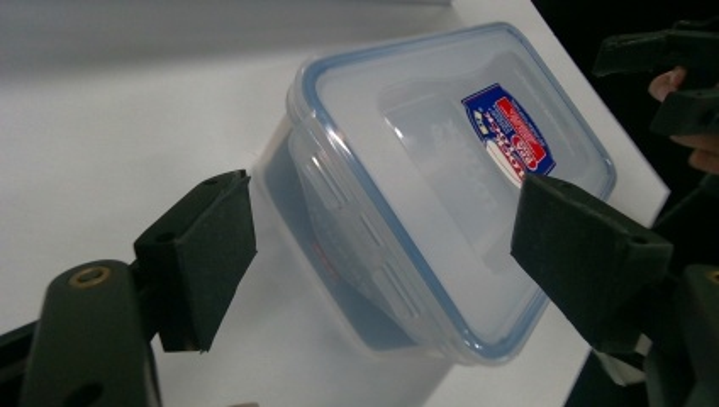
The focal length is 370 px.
(1) Find which of the point at x=360, y=87 and the point at x=373, y=326 lies farther from the camera.
Solution: the point at x=373, y=326
(2) How much is the distance from the point at x=214, y=27 to the point at x=394, y=365?
Solution: 19.5cm
(3) what's the real distance the point at x=373, y=326 to the point at x=470, y=61
Solution: 13.2cm
(4) please estimate depth for the point at x=394, y=365
Solution: 17.3cm
(5) Say how far the point at x=360, y=87 is from the point at x=624, y=297.
Solution: 9.8cm
(6) Where along the depth axis is the point at x=214, y=27, counting from the camera?
Solution: 19.4cm
(7) How much more distant than the point at x=624, y=297 is the point at x=307, y=173?
Solution: 5.0cm
(8) How far does the camera sit from the point at x=470, y=61?
Solution: 17.7cm
